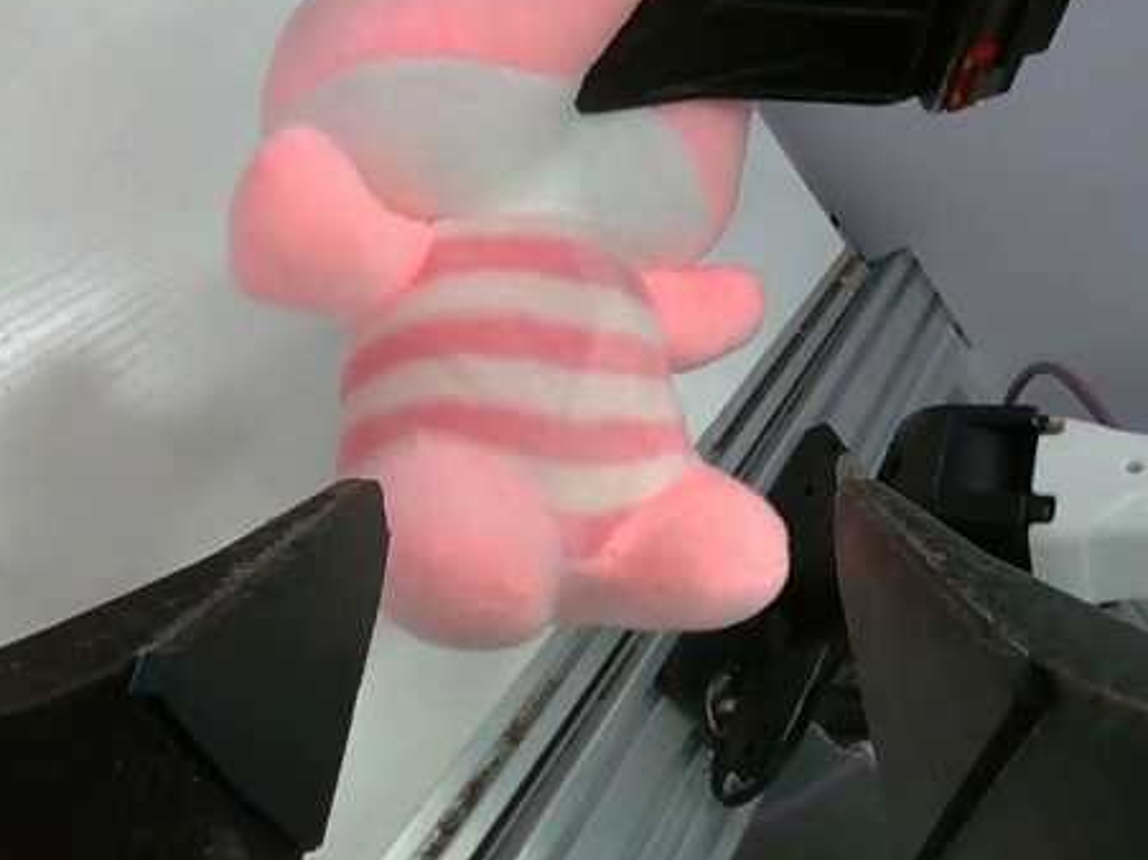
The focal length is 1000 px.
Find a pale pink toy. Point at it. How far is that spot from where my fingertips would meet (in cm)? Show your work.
Where the fingertips would meet: pixel (609, 497), depth: about 14.9 cm
Pale pink toy: pixel (502, 240), depth: about 20.6 cm
Ahead = object depth - fingertip depth = 20.6 - 14.9 = 5.7 cm
Right of the fingertips: about -2.4 cm
Down from the fingertips: about -4.7 cm
Total distance = sqrt(ahead^2 + right^2 + down^2) = sqrt(5.7^2 + (-2.4)^2 + (-4.7)^2) = 7.8 cm
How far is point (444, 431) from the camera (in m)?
0.190
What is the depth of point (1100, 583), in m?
0.381
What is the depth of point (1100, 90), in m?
0.594
